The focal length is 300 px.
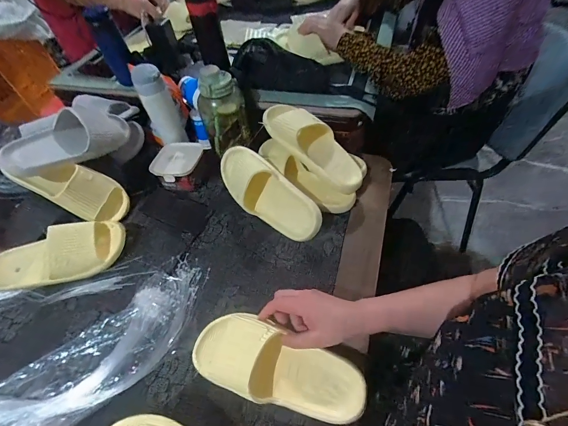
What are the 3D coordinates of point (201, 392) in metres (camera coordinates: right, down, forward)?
(-0.118, 0.258, 0.426)

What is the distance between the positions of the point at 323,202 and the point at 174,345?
37.0cm

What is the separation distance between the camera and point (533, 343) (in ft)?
0.74

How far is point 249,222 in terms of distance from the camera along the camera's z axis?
62.5 cm

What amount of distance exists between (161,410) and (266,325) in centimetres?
19.0

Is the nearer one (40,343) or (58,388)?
(58,388)

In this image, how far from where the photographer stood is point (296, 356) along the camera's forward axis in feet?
1.37

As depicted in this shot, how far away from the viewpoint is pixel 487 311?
0.889 feet

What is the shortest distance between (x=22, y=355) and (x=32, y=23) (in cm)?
248.2

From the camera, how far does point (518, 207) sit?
4.434 ft

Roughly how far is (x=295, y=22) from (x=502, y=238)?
122.7 centimetres

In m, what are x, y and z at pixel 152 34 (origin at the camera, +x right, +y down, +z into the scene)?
(-0.367, -0.501, 0.829)

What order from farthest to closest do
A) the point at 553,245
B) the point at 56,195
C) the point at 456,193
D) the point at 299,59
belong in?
the point at 456,193
the point at 299,59
the point at 56,195
the point at 553,245

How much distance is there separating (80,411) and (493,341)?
1.742 ft

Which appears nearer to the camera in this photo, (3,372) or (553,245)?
(553,245)

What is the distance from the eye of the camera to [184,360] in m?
0.46

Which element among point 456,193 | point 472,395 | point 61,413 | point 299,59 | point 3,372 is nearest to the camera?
point 472,395

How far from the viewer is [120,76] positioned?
85.0 cm

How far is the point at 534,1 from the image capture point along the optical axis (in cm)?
61.0

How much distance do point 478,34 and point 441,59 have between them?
0.09m

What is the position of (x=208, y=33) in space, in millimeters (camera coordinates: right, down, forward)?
(-172, -411, 679)

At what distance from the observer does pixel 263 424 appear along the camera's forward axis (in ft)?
1.32
